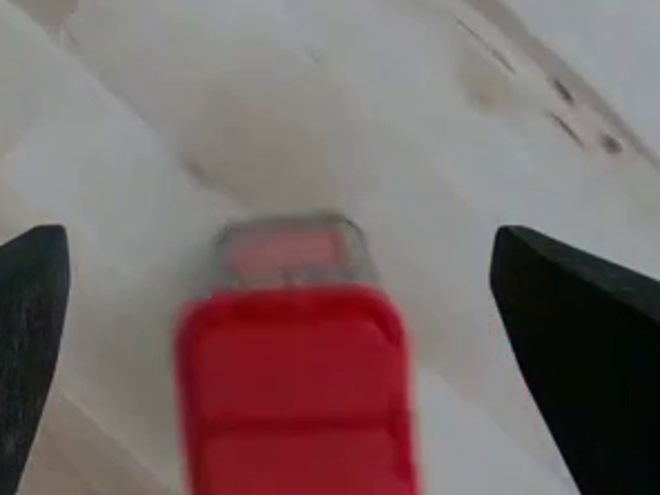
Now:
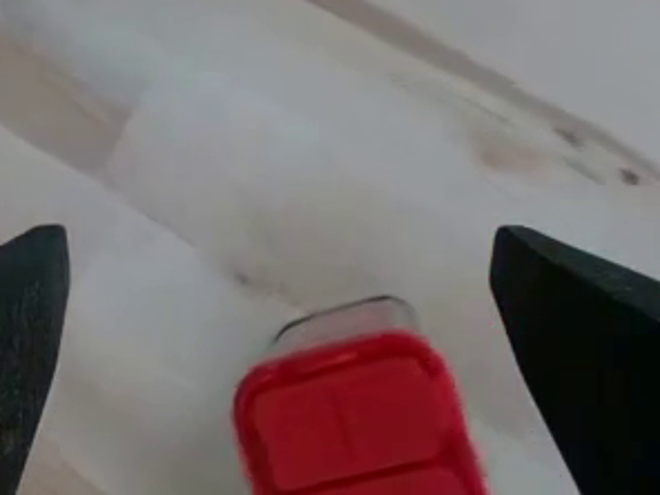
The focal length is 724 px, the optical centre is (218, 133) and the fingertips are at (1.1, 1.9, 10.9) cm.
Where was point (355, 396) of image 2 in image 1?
[307, 347]
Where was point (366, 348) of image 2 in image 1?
[328, 303]
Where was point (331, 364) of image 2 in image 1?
[288, 312]
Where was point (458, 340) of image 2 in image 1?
[400, 275]
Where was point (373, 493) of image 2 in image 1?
[305, 443]
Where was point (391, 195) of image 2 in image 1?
[368, 115]
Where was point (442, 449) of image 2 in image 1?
[385, 415]
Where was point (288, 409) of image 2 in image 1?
[235, 347]
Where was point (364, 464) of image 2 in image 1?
[302, 414]
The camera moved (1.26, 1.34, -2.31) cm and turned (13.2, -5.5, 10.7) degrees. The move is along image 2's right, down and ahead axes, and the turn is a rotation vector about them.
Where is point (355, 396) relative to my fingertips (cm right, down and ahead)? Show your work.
Match in image 1: (307, 347)
Lens distortion: small
With the camera's turn undone = (307, 347) rotated by (-13.2, 5.5, -10.7) degrees = (451, 520)
Shift in y = 520 - 396 = 124 px
Pixels from centre = 520 - 133 = 387 px
Depth = (focal length * move down - pixels from centre * move ahead) / shift = (724 * 1.34 - 387 * (-2.31)) / 124 = (970.16 - (-893.97)) / 124 = 1864.13 / 124 = 15.0 cm
Right of the camera = (x - centre x) * depth / focal length = (355 - 218) * 15.0 / 724 = 2.8 cm
Down from the camera = (y - centre y) * depth / focal length = (396 - 133) * 15.0 / 724 = 5.4 cm
From the fingertips = (right, down, depth) - fingertips = (2.8, 5.4, 15.0) - (1.1, 1.9, 10.9) = (1.7, 3.5, 4.1) cm
Between the fingers? no
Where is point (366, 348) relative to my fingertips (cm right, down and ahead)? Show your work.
Match in image 1: (328, 303)
Lens distortion: small
With the camera's turn undone = (328, 303) rotated by (-13.2, 5.5, -10.7) degrees = (463, 464)
Shift in y = 464 - 348 = 116 px
Pixels from centre = 464 - 133 = 331 px
Depth = (focal length * move down - pixels from centre * move ahead) / shift = (724 * 1.34 - 331 * (-2.31)) / 116 = (970.16 - (-764.61)) / 116 = 1734.77 / 116 = 15.0 cm
Right of the camera = (x - centre x) * depth / focal length = (366 - 218) * 15.0 / 724 = 3.1 cm
Down from the camera = (y - centre y) * depth / focal length = (348 - 133) * 15.0 / 724 = 4.5 cm
From the fingertips = (right, down, depth) - fingertips = (3.1, 4.5, 15.0) - (1.1, 1.9, 10.9) = (2.0, 2.6, 4.1) cm
Between the fingers? no
